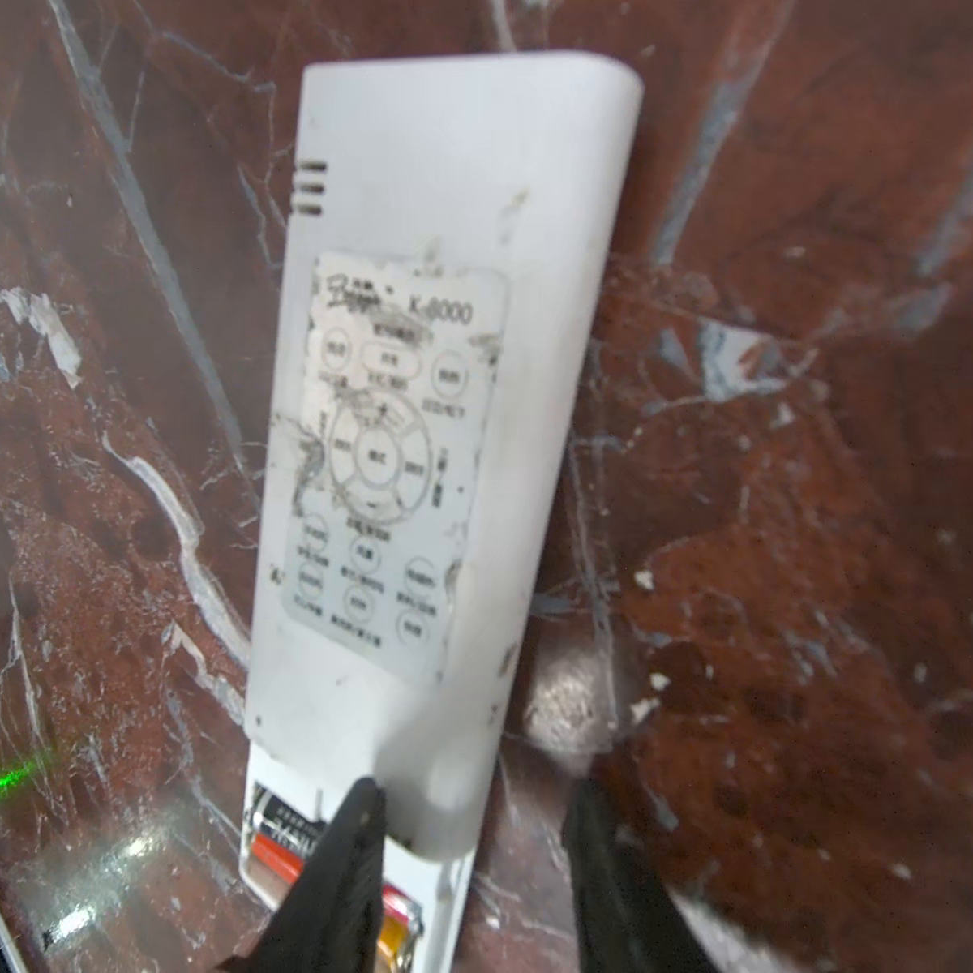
To line the gripper up with the white remote control located at (x=461, y=160), it should move 0.0 centimeters to the left and 9.2 centimeters up.
The axial distance from the jaws to the white remote control located at (x=461, y=160) is 2.5 centimeters.
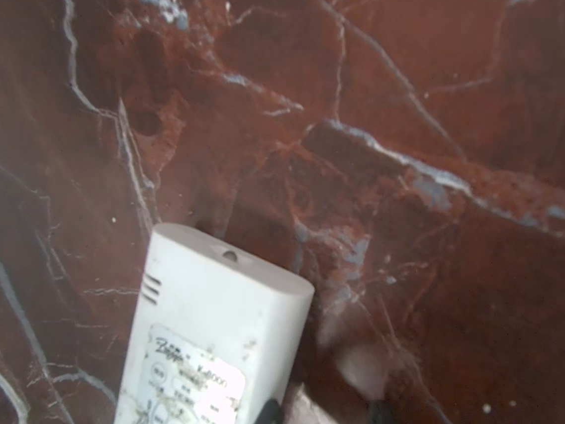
To line the gripper up with the white remote control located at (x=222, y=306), it should move 2.6 centimeters to the left and 2.6 centimeters up.
The axial distance from the jaws to the white remote control is 1.3 centimeters.
